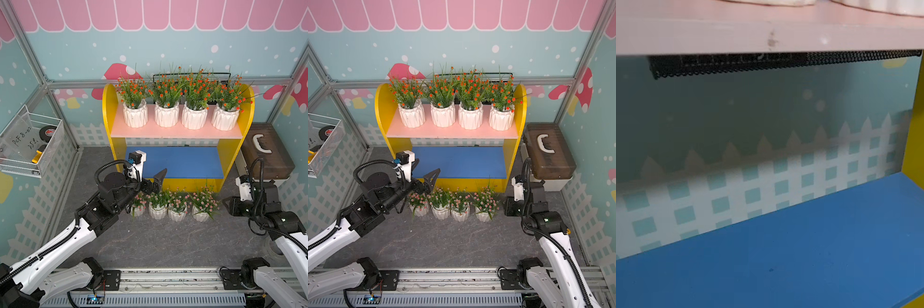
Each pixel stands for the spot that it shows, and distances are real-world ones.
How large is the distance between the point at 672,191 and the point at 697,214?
0.06 m

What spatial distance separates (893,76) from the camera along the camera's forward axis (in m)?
0.68

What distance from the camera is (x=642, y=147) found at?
0.56 meters

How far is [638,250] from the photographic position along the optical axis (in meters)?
0.63

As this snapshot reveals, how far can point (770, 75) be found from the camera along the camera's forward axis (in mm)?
585

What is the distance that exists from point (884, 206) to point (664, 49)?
38.1 centimetres

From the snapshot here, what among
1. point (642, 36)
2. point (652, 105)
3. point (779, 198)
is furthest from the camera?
point (779, 198)

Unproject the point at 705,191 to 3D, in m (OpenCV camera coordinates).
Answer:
(-0.105, 0.065, 0.632)

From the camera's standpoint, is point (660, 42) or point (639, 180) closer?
point (660, 42)

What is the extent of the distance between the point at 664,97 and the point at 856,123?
36.8cm

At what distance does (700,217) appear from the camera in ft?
2.13

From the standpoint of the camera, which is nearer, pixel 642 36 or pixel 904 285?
pixel 642 36

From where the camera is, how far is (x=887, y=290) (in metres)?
0.32

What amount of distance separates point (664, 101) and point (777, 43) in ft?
1.39

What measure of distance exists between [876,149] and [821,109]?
201 mm

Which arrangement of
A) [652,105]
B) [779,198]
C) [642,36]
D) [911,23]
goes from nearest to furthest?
[642,36] → [911,23] → [652,105] → [779,198]

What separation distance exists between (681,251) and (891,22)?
335mm

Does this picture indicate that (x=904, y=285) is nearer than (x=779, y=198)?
Yes

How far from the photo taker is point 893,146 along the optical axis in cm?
76.2

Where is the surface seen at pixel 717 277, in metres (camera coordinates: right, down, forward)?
(-0.051, 0.125, 0.368)

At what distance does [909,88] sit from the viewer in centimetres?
70.6

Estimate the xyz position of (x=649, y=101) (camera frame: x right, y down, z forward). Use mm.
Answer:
(-159, -68, 541)

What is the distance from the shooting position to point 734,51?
0.15 m
